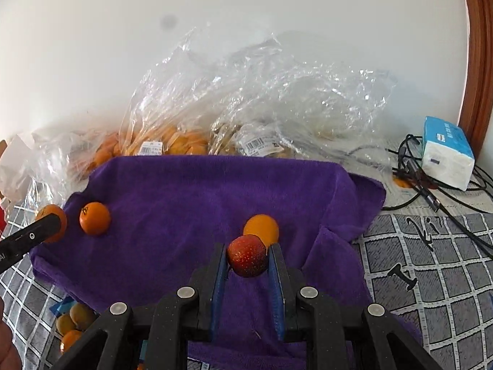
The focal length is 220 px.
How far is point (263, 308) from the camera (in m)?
0.152
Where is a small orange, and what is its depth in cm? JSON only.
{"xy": [94, 217], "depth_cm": 21.3}
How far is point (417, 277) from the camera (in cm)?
14.5
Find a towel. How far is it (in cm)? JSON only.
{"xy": [189, 201], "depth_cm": 25.8}
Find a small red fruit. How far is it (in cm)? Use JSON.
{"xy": [247, 260], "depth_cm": 10.6}
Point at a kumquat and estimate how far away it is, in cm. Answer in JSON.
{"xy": [263, 228], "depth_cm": 18.3}
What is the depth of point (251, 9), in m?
0.266
